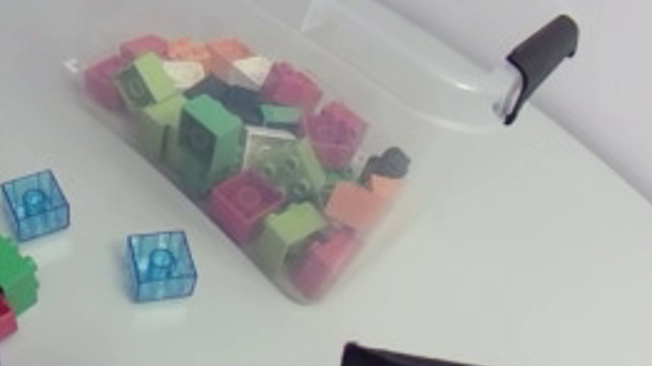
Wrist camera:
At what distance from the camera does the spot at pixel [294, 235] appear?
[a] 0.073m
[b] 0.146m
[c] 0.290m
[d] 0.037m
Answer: [c]
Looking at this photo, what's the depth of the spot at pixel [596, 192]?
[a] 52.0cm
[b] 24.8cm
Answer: [a]
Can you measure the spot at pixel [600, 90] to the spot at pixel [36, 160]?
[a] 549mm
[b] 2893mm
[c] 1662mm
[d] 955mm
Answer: [a]
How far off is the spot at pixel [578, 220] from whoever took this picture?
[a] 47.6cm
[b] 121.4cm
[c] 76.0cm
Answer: [a]
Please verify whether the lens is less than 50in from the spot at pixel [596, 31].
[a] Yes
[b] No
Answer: [a]
